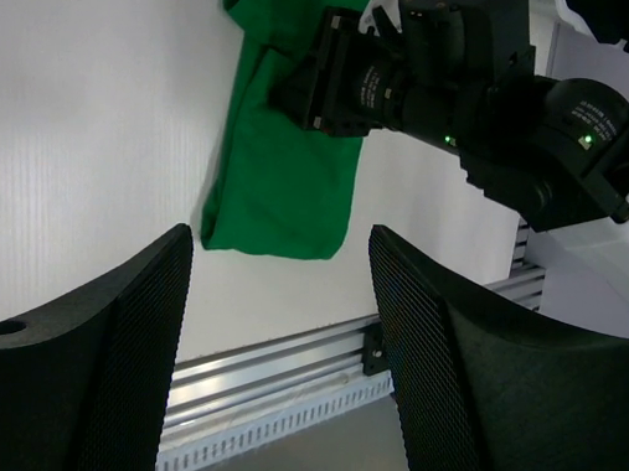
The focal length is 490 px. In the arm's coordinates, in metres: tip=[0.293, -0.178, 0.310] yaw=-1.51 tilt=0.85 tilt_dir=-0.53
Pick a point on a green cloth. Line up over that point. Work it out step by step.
Green cloth: at (279, 200)
Where the gripper would land: (86, 136)
Error right in the picture ~ 0.172 m
Error up in the picture ~ -0.073 m
Picture right, in the arm's axes = (cos(yaw), sin(yaw)) = (cos(-1.51), sin(-1.51)) = (0.061, -0.998)
Picture up, in the arm's axes = (-sin(yaw), cos(yaw)) = (0.998, 0.061)
Move = error right * picture right + error up * picture up = 0.172 * (0.061, -0.998) + (-0.073) * (0.998, 0.061) = (-0.062, -0.176) m
New position = tip + move = (0.293, -0.178) + (-0.062, -0.176) = (0.231, -0.354) m
Distance to move = sqrt((-0.062)**2 + (-0.176)**2) = 0.187 m
Lined up before moving (within 0.02 m)? 0.187 >= 0.02, so no
